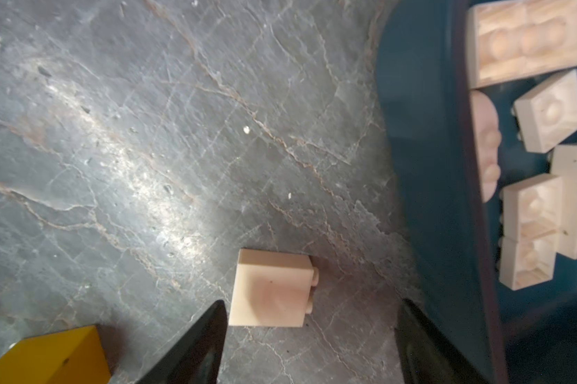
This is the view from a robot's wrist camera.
Project the fingertip-to-loose cream brick seen at 272,288 vector onto the approach axis: how long is it, in millimeters?
=> 21 millimetres
Which way is the yellow brick seen at 48,362 from the hand, and how far along each of the hand's axes, in millimeters?
=> 110 millimetres to the left, 21 millimetres down, 4 millimetres back
Which way to the loose cream brick seen at 272,288 from the tool tip, left or right?
=> left
